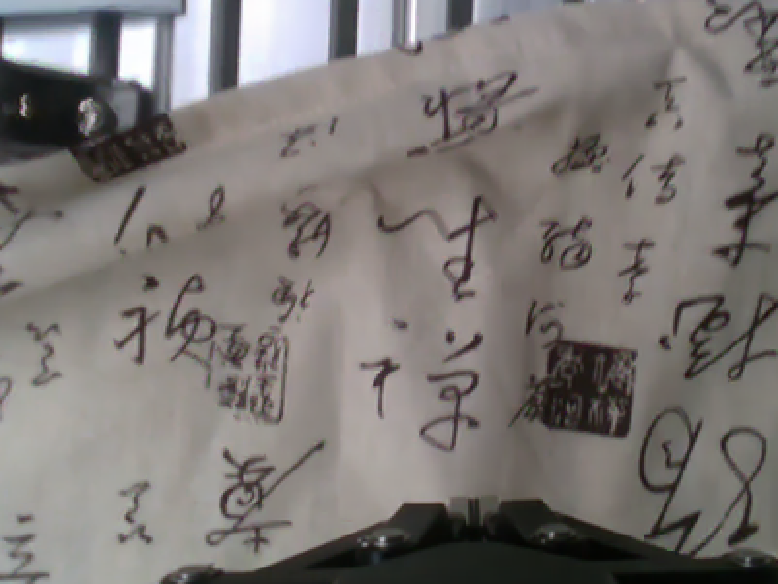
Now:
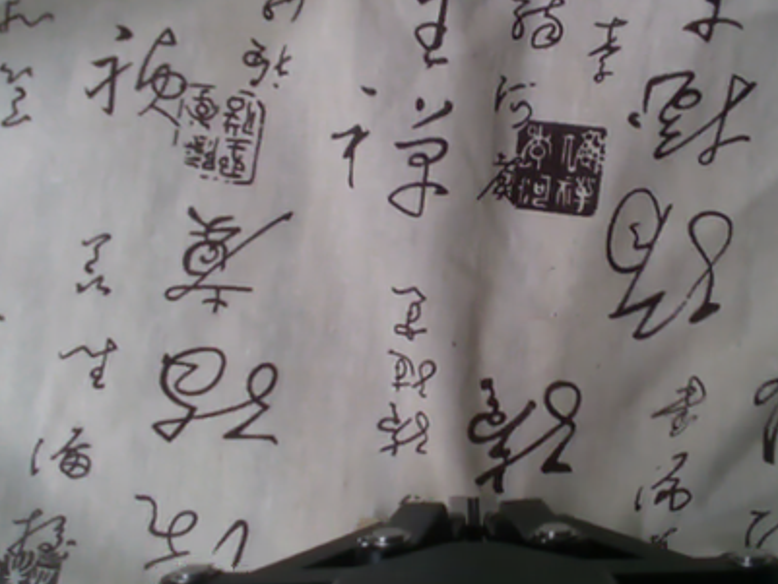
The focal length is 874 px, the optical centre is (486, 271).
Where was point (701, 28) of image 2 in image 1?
[730, 253]
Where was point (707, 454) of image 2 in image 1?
out of view
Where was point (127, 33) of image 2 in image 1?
[153, 283]
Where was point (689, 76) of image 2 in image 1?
[719, 300]
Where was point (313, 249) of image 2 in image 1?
[350, 488]
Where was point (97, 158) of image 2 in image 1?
[131, 407]
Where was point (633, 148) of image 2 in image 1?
[664, 369]
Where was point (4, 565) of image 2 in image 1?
out of view
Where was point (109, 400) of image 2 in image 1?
out of view
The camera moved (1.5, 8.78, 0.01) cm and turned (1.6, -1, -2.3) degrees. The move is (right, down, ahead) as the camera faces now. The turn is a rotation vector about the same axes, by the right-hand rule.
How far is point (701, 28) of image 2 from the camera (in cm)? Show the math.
In image 1: (730, 253)
Lens distortion: small
With the camera's turn undone = (730, 253) rotated by (-1.6, 1, 2.3) degrees = (747, 288)
Shift in y = 288 - 28 = 260 px
Pixels from centre = 288 - 271 = 17 px
Depth = (focal length * move down - pixels from centre * move ahead) / shift = (874 * 8.78 - 17 * 0.01) / 260 = (7673.72 - 0.17) / 260 = 7673.55 / 260 = 29.5 cm
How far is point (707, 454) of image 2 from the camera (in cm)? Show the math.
In image 1: out of view, so can't triangulate
Estimated depth: about 29.9 cm
